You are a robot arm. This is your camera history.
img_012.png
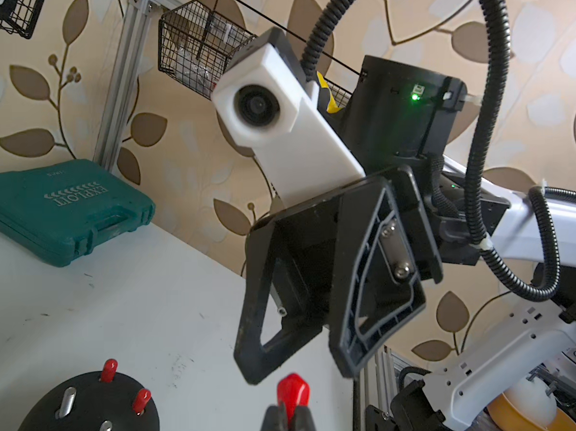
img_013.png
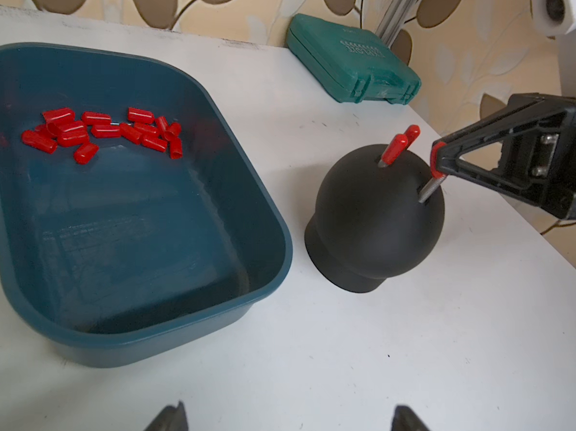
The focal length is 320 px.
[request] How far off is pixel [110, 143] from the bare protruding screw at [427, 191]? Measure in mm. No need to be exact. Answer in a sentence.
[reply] Pixel [110, 143] lies at a distance from the bare protruding screw at [427, 191] of about 292 mm.
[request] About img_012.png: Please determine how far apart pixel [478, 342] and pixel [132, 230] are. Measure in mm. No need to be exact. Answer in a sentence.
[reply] The straight-line distance between pixel [478, 342] and pixel [132, 230] is 647 mm.
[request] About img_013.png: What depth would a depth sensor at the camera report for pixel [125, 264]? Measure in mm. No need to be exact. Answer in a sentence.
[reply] The camera depth at pixel [125, 264] is 244 mm.
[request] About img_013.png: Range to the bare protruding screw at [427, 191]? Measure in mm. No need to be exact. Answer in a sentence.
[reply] The range from the camera to the bare protruding screw at [427, 191] is 276 mm.
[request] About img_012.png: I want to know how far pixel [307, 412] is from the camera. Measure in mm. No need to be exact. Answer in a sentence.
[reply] The distance between the camera and pixel [307, 412] comes out to 85 mm.
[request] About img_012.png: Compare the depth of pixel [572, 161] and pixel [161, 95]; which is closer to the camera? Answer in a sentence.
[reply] Measured from the camera, the closer of pixel [572, 161] and pixel [161, 95] is pixel [572, 161].
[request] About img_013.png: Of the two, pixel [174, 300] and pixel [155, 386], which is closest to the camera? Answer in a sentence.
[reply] In the depth comparison of pixel [174, 300] and pixel [155, 386], the closer one is pixel [155, 386].
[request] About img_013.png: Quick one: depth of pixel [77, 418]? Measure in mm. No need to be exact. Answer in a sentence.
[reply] Relative to the camera, pixel [77, 418] sits at a depth of 175 mm.
